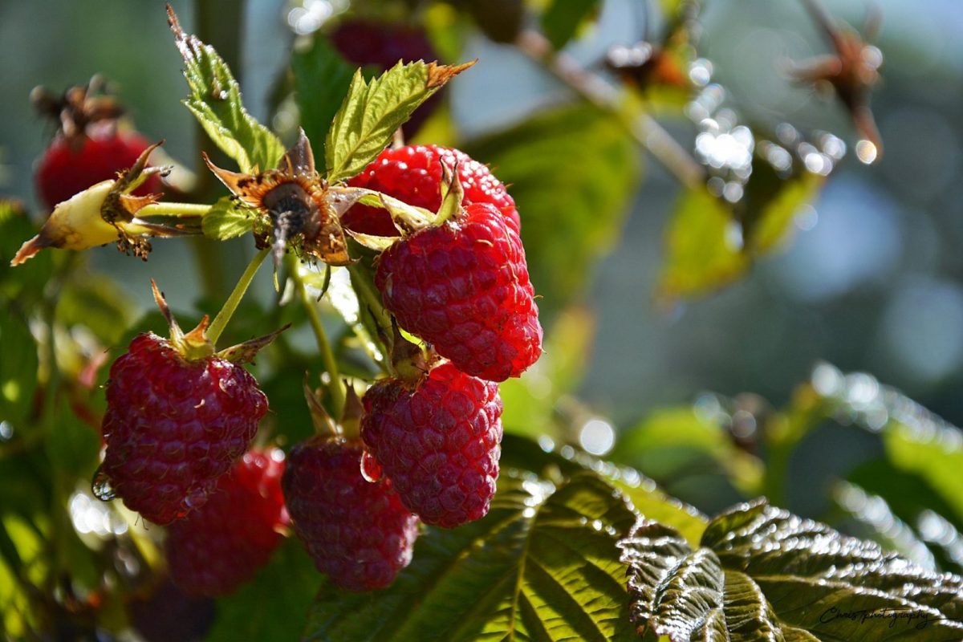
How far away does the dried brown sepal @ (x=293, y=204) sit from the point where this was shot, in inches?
6.3 in
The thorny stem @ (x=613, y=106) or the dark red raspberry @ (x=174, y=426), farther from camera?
the thorny stem
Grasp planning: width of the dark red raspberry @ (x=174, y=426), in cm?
1.8 cm
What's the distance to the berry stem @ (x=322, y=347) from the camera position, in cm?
18.3 cm
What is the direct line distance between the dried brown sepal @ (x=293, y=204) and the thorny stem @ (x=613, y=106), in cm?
17.8 cm
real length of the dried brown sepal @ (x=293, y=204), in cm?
1.9 cm
